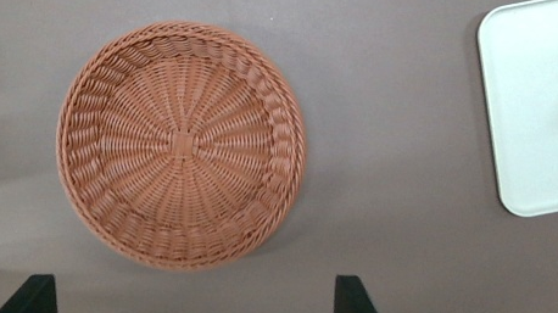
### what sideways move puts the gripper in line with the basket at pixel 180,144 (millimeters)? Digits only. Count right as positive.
-53

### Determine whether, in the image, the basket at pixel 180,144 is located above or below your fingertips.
above

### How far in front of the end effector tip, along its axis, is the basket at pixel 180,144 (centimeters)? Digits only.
42.8

